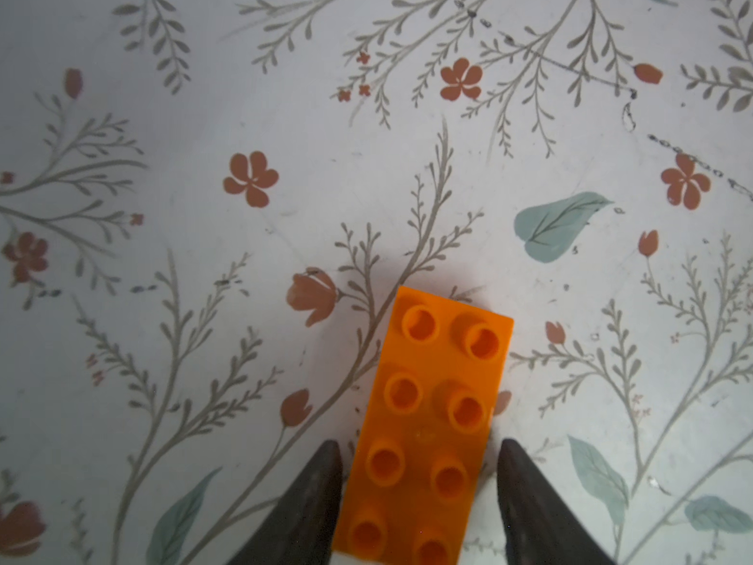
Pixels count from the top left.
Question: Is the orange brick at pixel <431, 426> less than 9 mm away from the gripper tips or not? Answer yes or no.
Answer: no

